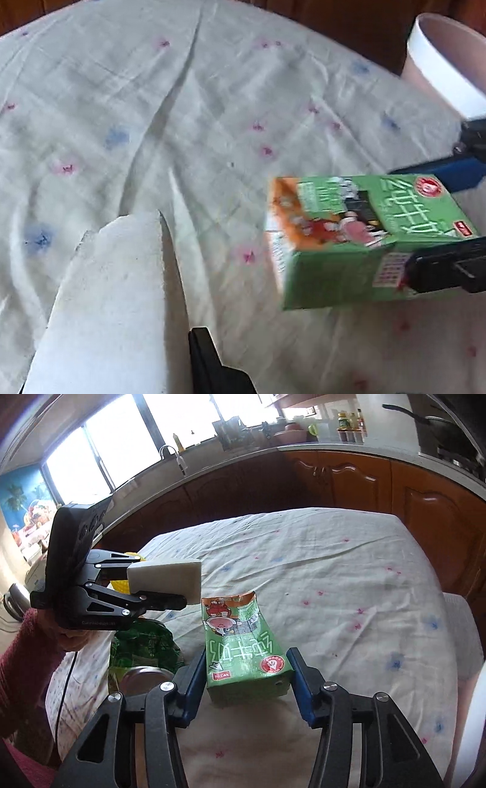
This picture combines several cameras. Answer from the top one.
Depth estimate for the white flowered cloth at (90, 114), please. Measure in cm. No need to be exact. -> roughly 21 centimeters
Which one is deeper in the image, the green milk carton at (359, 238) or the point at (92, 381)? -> the green milk carton at (359, 238)
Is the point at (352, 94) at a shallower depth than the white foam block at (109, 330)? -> no
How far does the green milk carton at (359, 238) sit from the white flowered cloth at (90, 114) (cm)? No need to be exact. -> roughly 17 centimeters
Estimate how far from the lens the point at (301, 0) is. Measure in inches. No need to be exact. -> roughly 29 inches
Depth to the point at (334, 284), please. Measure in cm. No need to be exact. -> roughly 13 centimeters
